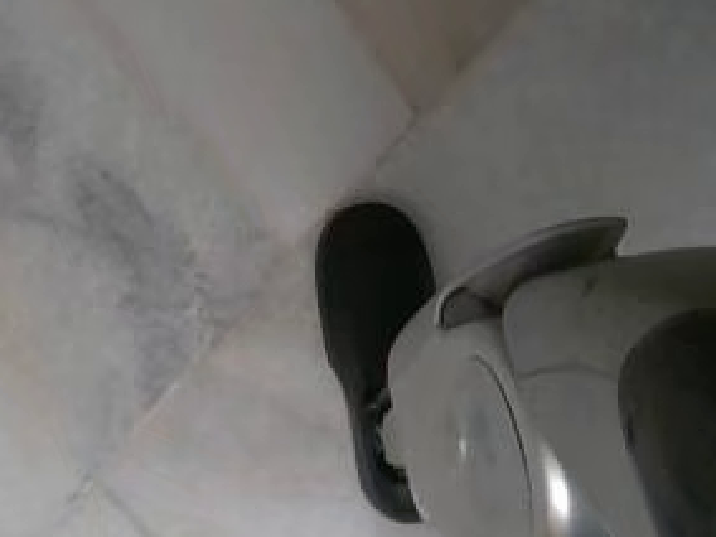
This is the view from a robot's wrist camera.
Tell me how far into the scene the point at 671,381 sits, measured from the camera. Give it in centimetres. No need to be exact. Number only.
10

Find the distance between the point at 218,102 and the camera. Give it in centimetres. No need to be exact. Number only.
61

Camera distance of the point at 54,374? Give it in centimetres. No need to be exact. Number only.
61

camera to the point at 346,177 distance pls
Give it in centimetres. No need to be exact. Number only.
62

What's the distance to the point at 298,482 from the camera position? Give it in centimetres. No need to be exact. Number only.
63

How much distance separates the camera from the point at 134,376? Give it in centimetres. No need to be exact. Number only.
61

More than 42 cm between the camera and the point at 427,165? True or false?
True

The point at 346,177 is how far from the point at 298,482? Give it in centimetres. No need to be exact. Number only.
19

